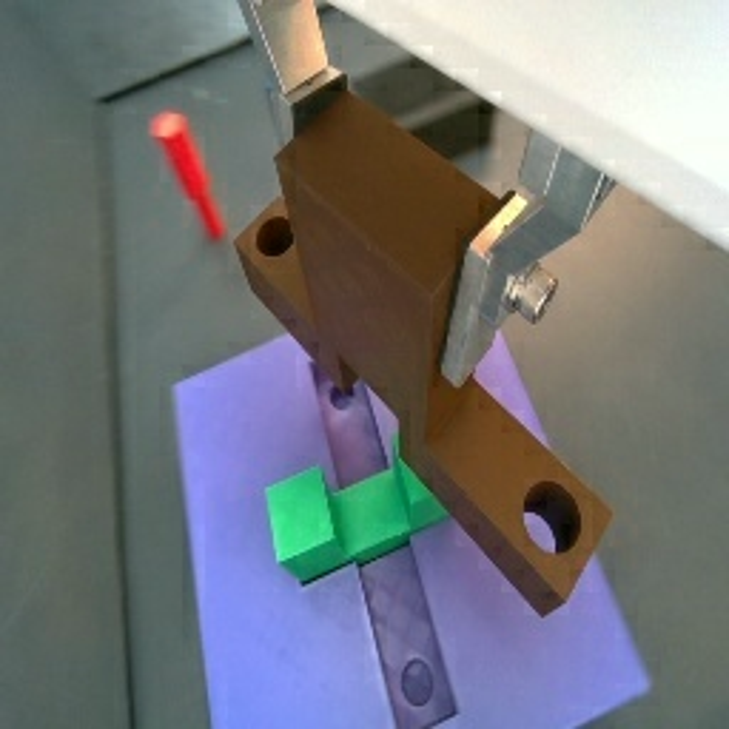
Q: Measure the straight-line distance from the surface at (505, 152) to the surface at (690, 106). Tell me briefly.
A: Around 41.7 cm.
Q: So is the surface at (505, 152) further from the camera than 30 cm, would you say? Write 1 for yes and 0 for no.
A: 1
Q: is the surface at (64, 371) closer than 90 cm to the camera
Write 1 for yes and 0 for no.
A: 1
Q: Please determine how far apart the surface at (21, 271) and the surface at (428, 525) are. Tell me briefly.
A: Straight line: 36.7 cm.
